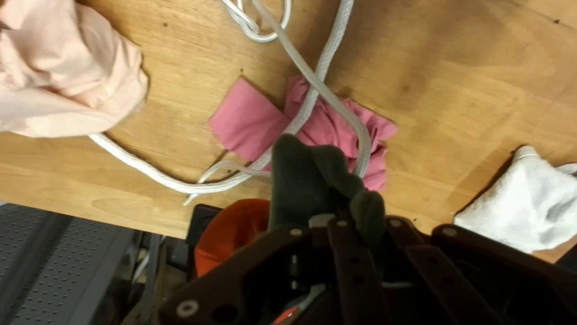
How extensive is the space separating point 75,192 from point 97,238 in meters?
0.788

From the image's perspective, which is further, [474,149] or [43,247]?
[43,247]

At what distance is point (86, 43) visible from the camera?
0.295 metres

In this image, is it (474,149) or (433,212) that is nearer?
(474,149)

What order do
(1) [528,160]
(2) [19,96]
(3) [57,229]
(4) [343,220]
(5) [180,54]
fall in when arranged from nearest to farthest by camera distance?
(4) [343,220] → (2) [19,96] → (5) [180,54] → (1) [528,160] → (3) [57,229]

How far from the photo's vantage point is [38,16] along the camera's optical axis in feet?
0.973

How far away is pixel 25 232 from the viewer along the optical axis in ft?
3.183

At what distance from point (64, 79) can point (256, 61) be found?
19.0 cm

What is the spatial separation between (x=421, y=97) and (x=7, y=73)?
421 mm

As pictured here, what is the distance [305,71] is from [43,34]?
248 millimetres

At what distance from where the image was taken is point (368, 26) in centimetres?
36.4

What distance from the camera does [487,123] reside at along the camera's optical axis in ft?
1.417

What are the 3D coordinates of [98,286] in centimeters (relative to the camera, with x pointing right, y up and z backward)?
(-58.2, -37.1, -100.8)

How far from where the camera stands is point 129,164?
45.0 centimetres

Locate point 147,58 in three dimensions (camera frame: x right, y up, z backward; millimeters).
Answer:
(-162, 121, -376)

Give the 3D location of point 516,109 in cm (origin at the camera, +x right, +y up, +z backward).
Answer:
(29.0, 7.0, -42.3)

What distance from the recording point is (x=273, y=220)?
5.72 inches

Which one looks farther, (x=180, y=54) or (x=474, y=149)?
(x=474, y=149)

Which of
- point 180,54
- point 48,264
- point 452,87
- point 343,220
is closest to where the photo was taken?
point 343,220

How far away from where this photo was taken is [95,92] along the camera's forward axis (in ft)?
1.187

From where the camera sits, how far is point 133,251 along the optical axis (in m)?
1.491

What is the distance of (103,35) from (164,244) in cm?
141.4

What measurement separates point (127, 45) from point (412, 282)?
37.2cm
